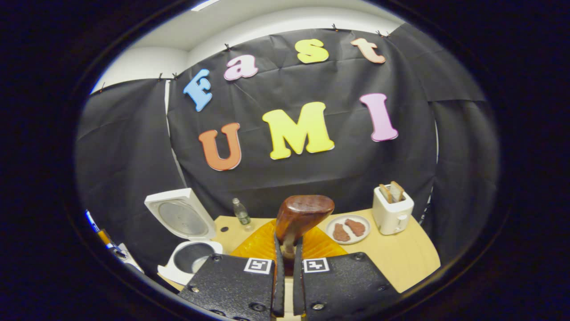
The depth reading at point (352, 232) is 504 mm.
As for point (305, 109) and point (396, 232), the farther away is point (305, 109).
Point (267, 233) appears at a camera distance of 108 mm.
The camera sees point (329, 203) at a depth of 79 mm.
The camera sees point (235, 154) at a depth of 835 mm.
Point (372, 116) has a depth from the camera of 646 mm.
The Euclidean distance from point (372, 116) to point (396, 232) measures 672 mm.
